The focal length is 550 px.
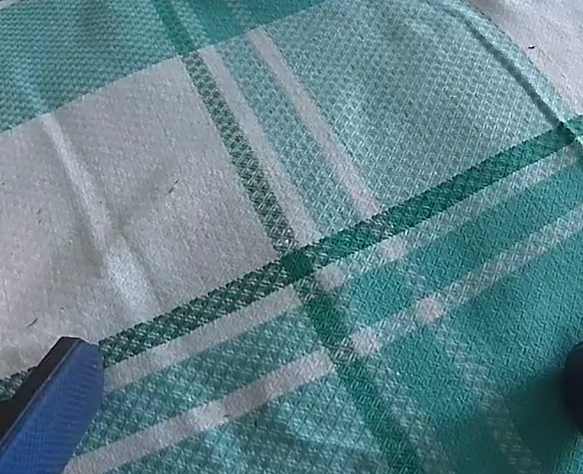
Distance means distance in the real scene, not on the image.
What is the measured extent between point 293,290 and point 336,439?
0.034m

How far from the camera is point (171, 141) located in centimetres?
14.3

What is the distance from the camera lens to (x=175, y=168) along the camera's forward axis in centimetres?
13.8

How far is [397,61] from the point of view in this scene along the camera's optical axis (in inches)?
5.97

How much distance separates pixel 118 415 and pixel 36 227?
55 mm

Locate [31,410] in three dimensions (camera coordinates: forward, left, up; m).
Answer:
(0.084, 0.046, -0.031)

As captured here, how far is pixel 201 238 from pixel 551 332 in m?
0.084

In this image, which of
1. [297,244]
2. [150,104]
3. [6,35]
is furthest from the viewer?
[6,35]

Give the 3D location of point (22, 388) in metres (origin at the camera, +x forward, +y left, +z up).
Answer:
(0.091, 0.050, -0.029)

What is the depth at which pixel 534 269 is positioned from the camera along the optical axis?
118 millimetres

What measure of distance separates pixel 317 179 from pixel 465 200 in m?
0.037

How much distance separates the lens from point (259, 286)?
4.81 inches

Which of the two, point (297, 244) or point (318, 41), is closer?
point (297, 244)

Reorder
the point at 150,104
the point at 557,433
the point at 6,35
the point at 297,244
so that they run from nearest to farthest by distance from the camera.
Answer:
the point at 557,433
the point at 297,244
the point at 150,104
the point at 6,35

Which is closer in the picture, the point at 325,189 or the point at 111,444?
the point at 111,444

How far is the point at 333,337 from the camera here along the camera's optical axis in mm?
115

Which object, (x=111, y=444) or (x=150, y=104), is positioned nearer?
(x=111, y=444)

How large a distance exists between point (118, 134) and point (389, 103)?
7.6 cm

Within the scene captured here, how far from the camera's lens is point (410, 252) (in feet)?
0.405

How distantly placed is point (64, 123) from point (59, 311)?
59 mm

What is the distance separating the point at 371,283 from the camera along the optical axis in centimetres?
12.1

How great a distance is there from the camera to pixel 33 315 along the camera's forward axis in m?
0.121

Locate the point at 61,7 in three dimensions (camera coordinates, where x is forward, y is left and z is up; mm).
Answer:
(176, 87, 82)
